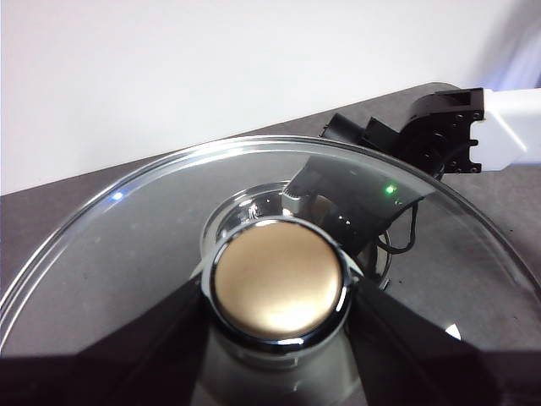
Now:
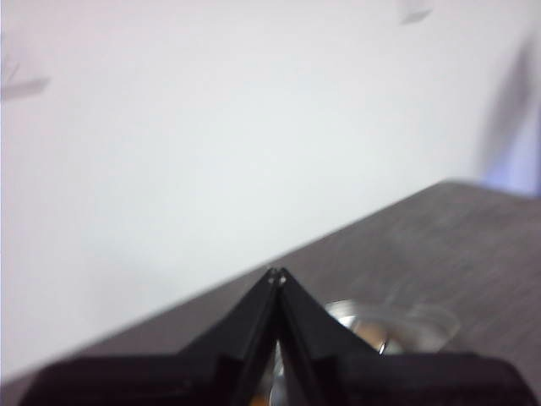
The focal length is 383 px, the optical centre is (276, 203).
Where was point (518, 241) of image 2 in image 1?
hidden
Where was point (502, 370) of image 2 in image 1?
on the gripper
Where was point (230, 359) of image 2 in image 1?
on the gripper
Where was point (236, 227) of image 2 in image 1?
[223, 90]
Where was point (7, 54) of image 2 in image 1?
out of view
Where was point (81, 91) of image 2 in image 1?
out of view
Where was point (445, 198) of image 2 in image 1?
hidden
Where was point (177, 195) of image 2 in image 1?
[168, 44]
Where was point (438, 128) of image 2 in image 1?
[447, 26]
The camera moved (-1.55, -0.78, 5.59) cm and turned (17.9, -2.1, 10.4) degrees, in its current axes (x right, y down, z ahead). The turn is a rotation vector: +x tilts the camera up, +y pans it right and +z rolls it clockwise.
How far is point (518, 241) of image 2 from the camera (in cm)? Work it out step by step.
In image 1: hidden, so can't triangulate
Depth by eye ≈ 80.9 cm
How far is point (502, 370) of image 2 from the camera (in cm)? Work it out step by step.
In image 1: it moves with the camera, so can't triangulate
Depth by eye ≈ 5.5 cm
